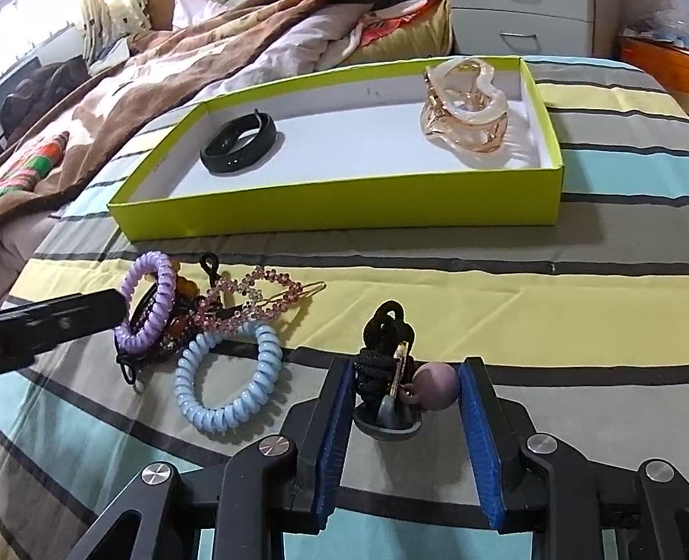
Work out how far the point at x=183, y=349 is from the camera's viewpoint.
roughly 7.1 inches

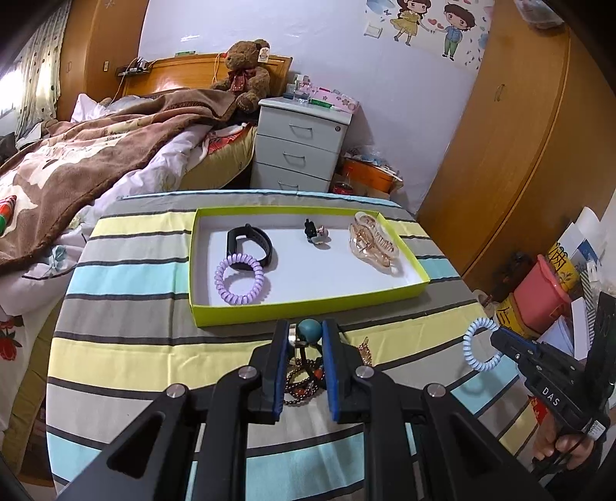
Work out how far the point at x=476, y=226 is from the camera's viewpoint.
roughly 28.9 inches

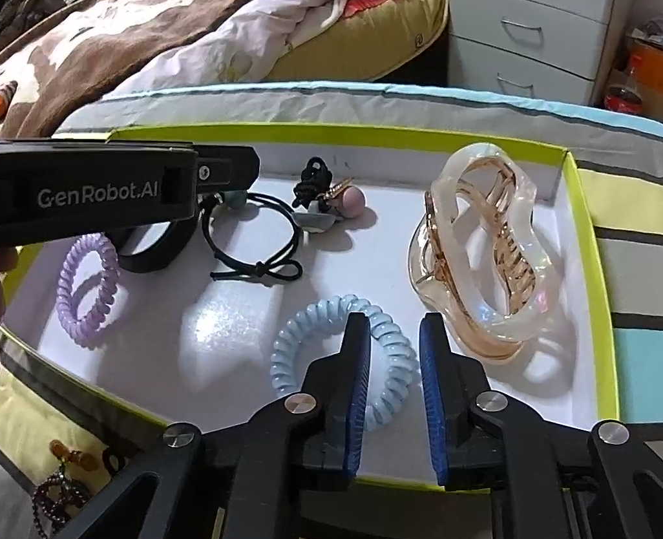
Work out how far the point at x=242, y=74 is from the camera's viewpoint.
roughly 21.9 inches

